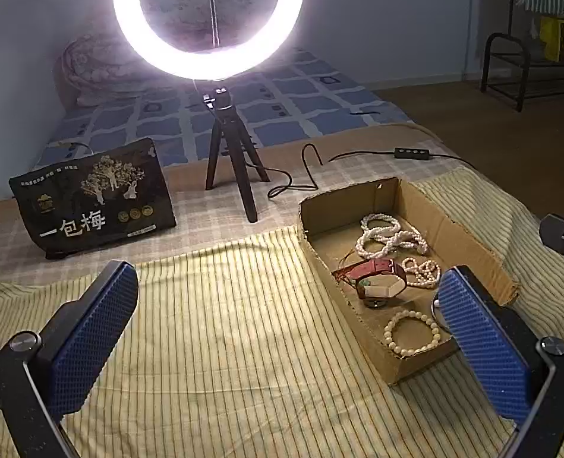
Estimate depth: the shallow cardboard box at (x=447, y=234). In centimeters, please. No need to be exact. Reply in plain English.
44 cm from the camera.
Of the black printed bag at (x=94, y=200) and the surface at (x=360, y=125), which one is farther from the camera? Reply in plain English.
That would be the surface at (x=360, y=125).
What distance separates the surface at (x=104, y=32) from the camera in centimeters? No need to be exact. Reply in plain English.
Around 98 cm.
